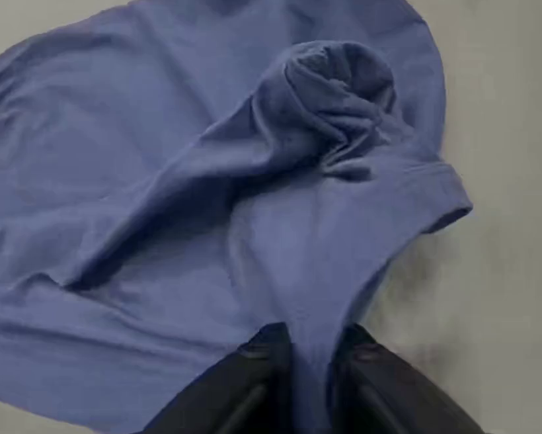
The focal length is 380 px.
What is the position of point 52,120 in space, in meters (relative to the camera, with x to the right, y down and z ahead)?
(-0.148, -0.060, 0.221)

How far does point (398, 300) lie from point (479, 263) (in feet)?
0.138

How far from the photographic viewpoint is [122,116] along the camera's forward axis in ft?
0.684

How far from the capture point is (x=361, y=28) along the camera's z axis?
18.3cm

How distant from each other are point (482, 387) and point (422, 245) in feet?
0.241

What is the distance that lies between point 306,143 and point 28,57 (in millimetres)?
248

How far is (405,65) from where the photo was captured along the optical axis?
186 millimetres

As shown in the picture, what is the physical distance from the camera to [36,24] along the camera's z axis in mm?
344

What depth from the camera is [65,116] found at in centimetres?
22.0

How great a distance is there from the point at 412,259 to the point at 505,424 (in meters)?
0.092

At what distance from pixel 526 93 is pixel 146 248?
22.1 cm

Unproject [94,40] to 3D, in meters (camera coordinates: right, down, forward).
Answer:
(-0.130, -0.122, 0.232)

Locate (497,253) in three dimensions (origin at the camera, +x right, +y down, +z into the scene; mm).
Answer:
(106, 20, 156)

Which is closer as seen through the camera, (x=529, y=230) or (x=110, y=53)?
(x=529, y=230)

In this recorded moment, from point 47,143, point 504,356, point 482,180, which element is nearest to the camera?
point 504,356

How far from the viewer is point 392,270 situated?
16.9 centimetres

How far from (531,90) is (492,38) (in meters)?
0.044

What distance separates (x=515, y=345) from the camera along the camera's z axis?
0.142 metres

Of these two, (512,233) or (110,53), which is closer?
(512,233)

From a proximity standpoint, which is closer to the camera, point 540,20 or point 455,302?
point 455,302

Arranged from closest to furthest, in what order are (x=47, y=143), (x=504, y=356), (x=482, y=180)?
1. (x=504, y=356)
2. (x=482, y=180)
3. (x=47, y=143)

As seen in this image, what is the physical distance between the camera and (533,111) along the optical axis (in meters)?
0.168

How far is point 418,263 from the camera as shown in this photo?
166 mm
